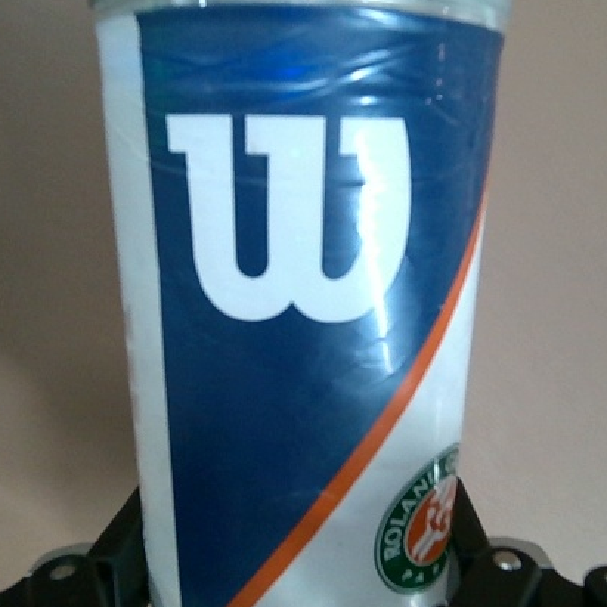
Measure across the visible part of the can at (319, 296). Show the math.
Physical span ≈ 6.2 cm
Edges: (123, 296), (473, 296)
Span in the image = 473 - 123 = 350 px
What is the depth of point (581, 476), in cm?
34.0
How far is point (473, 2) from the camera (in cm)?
13.9
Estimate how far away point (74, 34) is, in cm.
20.4
